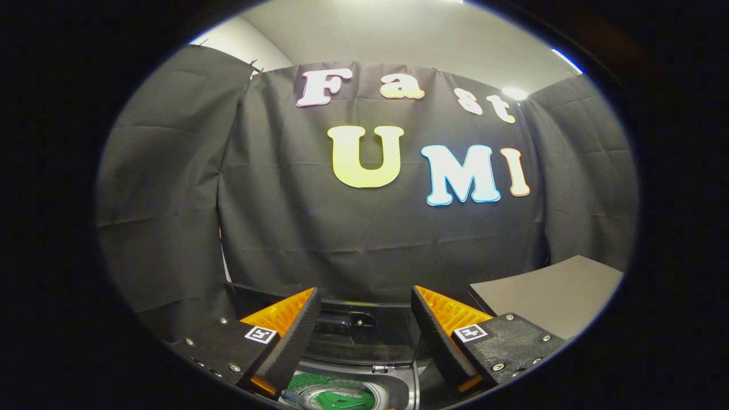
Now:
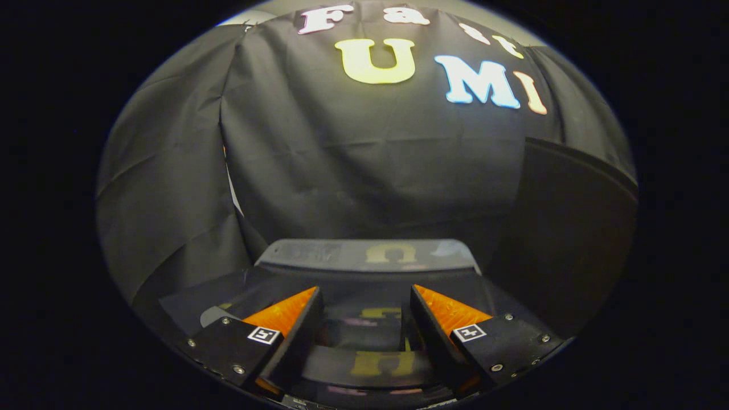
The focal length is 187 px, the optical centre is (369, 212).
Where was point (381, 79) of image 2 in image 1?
[367, 182]
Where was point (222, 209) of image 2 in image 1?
[217, 284]
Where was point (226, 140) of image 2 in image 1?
[223, 225]
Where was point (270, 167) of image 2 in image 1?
[261, 259]
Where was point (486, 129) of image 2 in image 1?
[462, 230]
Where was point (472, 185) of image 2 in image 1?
[444, 284]
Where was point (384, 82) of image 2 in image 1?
[369, 186]
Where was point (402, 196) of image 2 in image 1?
[377, 296]
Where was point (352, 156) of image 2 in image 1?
[333, 261]
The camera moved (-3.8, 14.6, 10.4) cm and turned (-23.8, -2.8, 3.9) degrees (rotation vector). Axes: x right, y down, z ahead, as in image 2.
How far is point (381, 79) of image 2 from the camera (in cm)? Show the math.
In image 1: (367, 182)
Lens distortion: too large to triangulate
Depth by eye: about 51.6 cm
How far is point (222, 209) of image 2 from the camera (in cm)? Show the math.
In image 1: (217, 284)
Lens distortion: too large to triangulate
Depth by eye: about 50.1 cm
